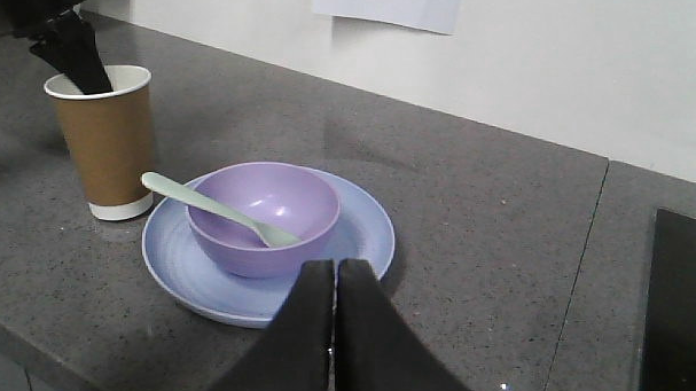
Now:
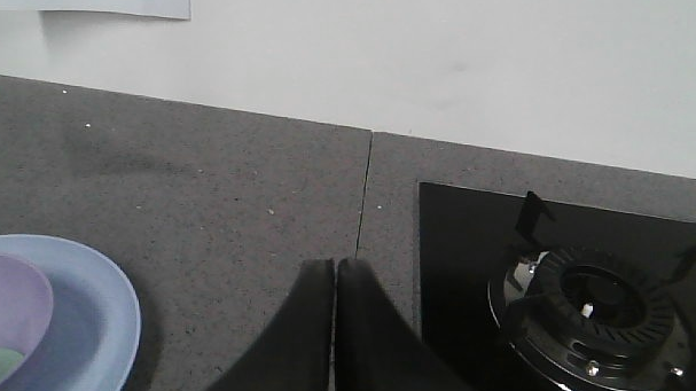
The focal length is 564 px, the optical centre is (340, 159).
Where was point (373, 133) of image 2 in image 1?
[610, 161]
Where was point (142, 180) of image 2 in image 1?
[394, 158]
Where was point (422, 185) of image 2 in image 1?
[660, 211]
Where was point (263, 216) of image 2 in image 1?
[495, 203]
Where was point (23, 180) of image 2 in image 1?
[306, 141]
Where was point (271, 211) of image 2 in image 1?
[502, 201]
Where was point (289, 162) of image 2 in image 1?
[523, 168]
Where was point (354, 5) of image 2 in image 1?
[614, 33]
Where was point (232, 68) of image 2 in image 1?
[481, 82]
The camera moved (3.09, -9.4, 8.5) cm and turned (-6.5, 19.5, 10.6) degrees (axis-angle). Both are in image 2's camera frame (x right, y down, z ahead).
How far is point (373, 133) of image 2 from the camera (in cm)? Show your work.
In image 1: (610, 161)
Lens distortion: small
With the camera's turn undone = (610, 161) rotated by (6.5, -19.5, -10.6) degrees = (393, 70)
Shift in y = 70 - 133 = -63 px
Pixels from centre = 70 - 159 = -89 px
Depth = (focal length * move down - pixels from centre * move ahead) / shift = (564 * (-9.4) - (-89) * 8.5) / (-63) = (-5301.6 - (-756.5)) / (-63) = -4545.1 / (-63) = 72.1 cm
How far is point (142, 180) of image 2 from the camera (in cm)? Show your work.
In image 1: (394, 158)
Lens distortion: small
With the camera's turn undone = (394, 158) rotated by (6.5, -19.5, -10.6) degrees = (192, 101)
Shift in y = 101 - 180 = -79 px
Pixels from centre = 101 - 159 = -58 px
Depth = (focal length * move down - pixels from centre * move ahead) / shift = (564 * (-9.4) - (-58) * 8.5) / (-79) = (-5301.6 - (-493)) / (-79) = -4808.6 / (-79) = 60.9 cm
